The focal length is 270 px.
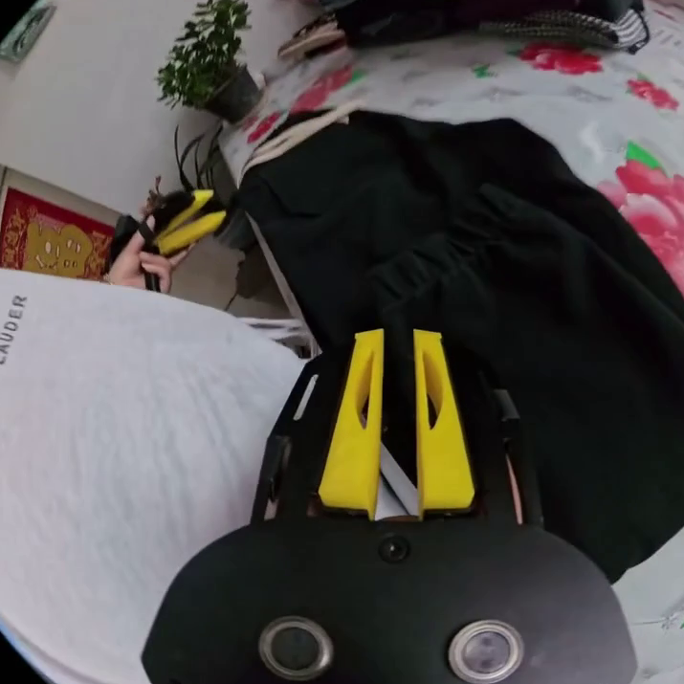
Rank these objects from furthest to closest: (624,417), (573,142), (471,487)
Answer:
(573,142)
(624,417)
(471,487)

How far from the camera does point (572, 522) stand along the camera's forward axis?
110 millimetres

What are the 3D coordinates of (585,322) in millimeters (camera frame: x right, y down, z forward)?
(164, -13, 134)

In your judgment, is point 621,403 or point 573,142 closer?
point 621,403

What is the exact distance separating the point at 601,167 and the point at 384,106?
1.059 ft

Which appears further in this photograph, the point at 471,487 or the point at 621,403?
the point at 621,403

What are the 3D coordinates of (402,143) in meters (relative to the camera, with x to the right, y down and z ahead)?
(0.060, -0.224, 0.251)

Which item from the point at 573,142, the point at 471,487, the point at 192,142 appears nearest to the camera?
the point at 471,487

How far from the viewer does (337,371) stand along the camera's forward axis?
98 millimetres

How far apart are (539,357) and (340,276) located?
172 millimetres

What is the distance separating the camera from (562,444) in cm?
13.1

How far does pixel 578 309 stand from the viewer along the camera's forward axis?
136mm

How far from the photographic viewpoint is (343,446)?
0.073 metres

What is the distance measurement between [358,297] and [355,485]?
6.91 inches

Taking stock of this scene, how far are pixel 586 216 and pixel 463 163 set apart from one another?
12.8 centimetres

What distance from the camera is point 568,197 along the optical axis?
0.496ft

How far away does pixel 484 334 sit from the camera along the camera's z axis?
6.62 inches

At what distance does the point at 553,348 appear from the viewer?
0.144m

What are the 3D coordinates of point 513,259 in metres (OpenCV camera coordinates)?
(0.119, -0.059, 0.160)

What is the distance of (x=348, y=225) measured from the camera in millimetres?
245

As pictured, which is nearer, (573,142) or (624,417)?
(624,417)

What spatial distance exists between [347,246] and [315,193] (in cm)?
9.1

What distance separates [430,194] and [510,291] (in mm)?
125
